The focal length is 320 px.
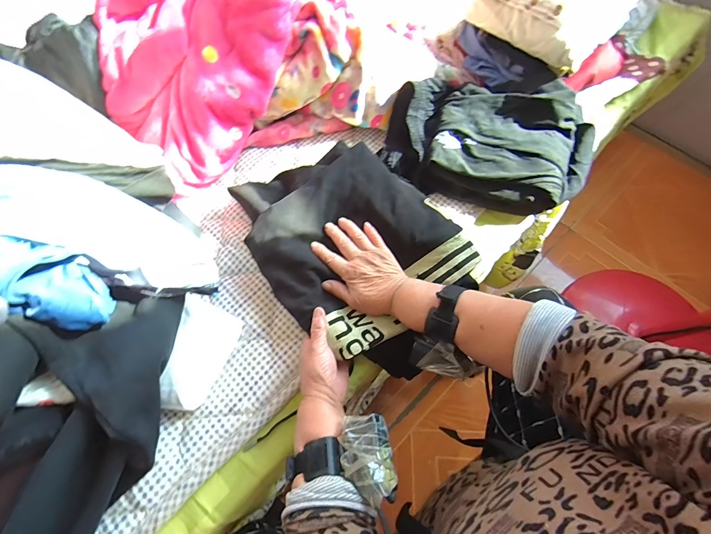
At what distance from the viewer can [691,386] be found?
211 millimetres

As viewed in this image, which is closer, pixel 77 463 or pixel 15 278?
pixel 15 278

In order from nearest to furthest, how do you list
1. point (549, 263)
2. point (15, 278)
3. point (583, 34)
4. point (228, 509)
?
point (15, 278) → point (228, 509) → point (583, 34) → point (549, 263)

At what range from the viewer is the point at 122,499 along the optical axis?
0.39 metres

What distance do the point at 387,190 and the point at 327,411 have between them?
299mm

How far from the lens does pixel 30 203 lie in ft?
1.11

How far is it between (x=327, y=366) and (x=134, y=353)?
21.3 cm

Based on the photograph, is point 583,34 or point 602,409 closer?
point 602,409

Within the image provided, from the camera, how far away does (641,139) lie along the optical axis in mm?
1041

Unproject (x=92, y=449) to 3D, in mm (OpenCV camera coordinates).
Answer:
(-280, 194, 345)

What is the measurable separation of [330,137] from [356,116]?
0.215ft

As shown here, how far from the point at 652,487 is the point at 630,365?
7.9cm

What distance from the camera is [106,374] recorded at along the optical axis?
345 millimetres

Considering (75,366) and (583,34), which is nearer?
(75,366)

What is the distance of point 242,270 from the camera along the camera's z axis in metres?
0.51

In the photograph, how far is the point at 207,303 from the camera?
0.48 metres

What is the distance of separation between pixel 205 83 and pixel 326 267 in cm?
32.1

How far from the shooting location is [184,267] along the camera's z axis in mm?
415

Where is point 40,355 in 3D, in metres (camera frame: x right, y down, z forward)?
(-0.332, 0.093, 0.342)

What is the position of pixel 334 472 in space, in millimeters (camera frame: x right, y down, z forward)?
(-20, 196, 310)

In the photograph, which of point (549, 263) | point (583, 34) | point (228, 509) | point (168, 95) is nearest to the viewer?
point (228, 509)

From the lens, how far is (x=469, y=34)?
23.22 inches

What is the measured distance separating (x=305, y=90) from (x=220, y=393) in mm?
476
